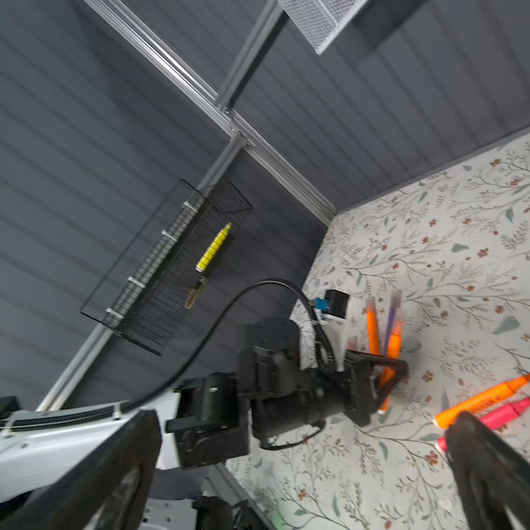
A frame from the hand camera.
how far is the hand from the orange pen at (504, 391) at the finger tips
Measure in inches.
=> 13.4 inches
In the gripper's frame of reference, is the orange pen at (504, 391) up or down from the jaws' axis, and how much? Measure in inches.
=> down 7.3 inches
